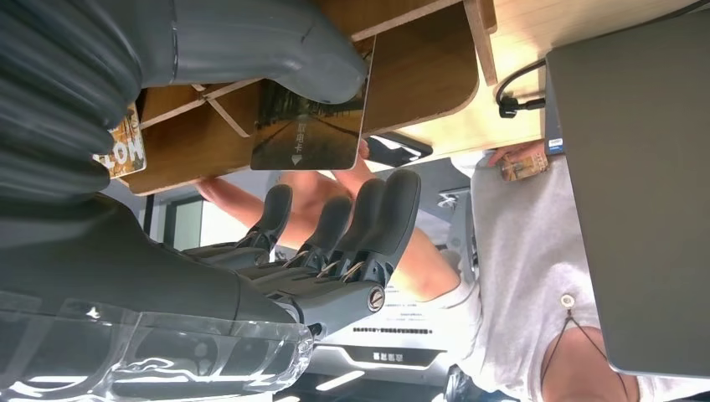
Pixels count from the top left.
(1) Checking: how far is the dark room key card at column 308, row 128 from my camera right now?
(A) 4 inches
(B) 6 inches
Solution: (B) 6 inches
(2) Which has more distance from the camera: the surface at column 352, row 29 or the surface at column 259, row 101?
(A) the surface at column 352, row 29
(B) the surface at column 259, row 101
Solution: (B) the surface at column 259, row 101
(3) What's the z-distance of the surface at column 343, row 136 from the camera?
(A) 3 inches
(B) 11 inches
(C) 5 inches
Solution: (C) 5 inches
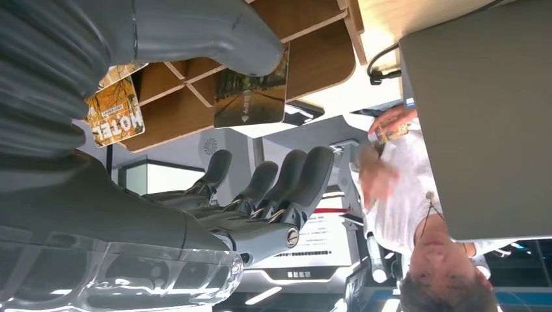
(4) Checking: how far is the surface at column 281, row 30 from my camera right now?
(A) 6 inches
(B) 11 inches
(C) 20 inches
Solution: (A) 6 inches
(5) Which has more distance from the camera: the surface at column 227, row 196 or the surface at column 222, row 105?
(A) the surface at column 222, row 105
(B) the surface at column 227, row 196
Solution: (B) the surface at column 227, row 196
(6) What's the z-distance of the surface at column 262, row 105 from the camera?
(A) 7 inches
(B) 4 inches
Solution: (A) 7 inches
